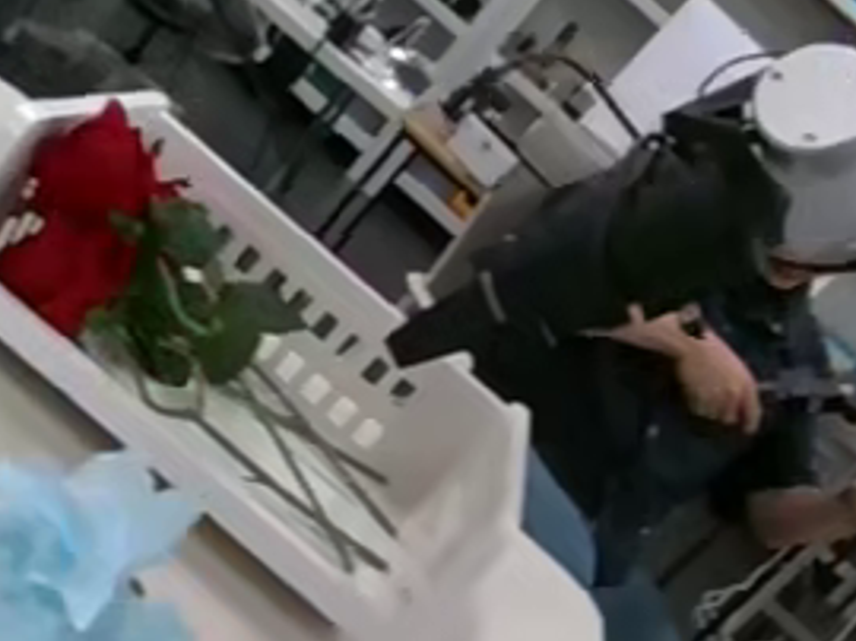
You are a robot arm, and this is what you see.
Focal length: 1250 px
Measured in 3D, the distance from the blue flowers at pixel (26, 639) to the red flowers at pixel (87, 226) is 37.2 cm.
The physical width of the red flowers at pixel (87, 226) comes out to 8.3 cm.
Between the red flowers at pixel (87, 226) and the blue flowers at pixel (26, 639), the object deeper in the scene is the red flowers.
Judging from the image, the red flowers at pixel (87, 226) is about 12.2 cm long.
